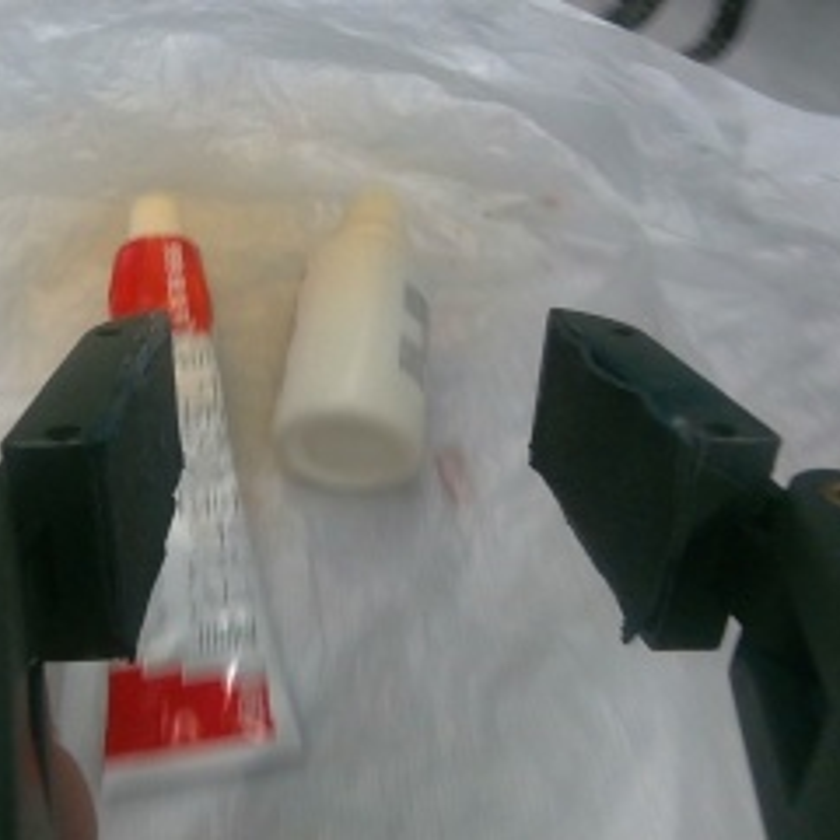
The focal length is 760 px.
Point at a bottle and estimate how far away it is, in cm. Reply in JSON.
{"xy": [351, 400], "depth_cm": 15.3}
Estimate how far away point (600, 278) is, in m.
0.205
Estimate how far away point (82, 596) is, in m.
0.080
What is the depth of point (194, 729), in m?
0.132
